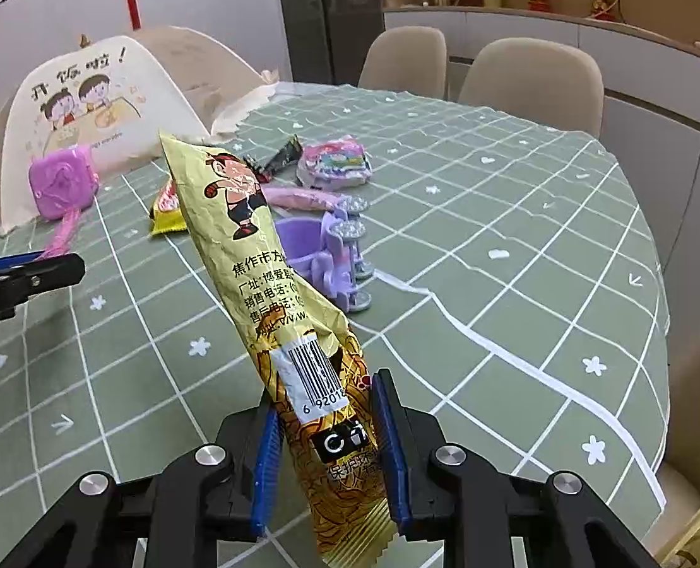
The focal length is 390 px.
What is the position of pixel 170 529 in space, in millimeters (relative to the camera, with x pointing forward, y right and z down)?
(52, -30, 43)

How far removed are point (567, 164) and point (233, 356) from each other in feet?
1.290

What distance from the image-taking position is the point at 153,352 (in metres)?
0.209

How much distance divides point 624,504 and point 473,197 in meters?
0.264

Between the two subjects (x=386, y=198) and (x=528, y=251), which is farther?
(x=386, y=198)

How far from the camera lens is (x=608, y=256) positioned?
0.802 ft

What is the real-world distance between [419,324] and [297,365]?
12.5 centimetres

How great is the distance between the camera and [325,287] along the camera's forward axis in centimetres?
20.4

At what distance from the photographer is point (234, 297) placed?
0.100 meters

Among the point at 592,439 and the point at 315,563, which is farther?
the point at 592,439

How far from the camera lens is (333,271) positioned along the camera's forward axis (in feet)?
0.666

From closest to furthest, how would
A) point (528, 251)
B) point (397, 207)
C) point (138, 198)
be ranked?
point (528, 251), point (397, 207), point (138, 198)

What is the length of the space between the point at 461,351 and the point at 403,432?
11.7 centimetres

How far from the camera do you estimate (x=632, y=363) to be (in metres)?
0.172

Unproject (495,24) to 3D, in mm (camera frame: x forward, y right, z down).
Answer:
(991, 483, -834)

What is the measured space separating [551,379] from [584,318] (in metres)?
0.056

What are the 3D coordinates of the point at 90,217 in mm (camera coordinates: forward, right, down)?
(377, -301, -79)

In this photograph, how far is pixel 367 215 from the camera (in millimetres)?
310

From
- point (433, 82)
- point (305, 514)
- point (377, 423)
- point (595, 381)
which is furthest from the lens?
point (433, 82)

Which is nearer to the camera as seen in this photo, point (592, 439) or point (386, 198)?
point (592, 439)

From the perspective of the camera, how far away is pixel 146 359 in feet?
0.668

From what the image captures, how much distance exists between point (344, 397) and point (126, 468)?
5.08 inches

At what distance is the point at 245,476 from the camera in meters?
0.073
